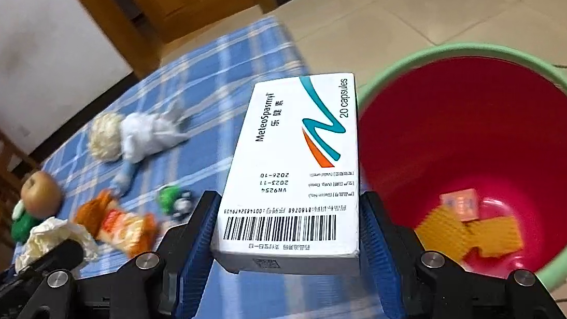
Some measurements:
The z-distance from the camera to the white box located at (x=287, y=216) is 10 centimeters.
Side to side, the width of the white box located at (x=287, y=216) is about 5 centimeters.
